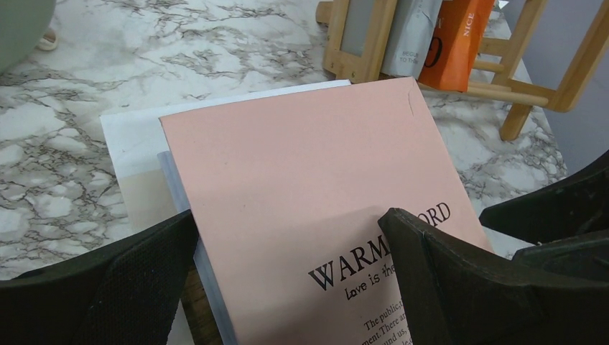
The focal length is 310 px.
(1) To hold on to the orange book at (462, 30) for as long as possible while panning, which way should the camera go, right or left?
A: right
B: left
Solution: A
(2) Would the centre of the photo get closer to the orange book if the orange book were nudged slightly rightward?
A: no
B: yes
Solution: A
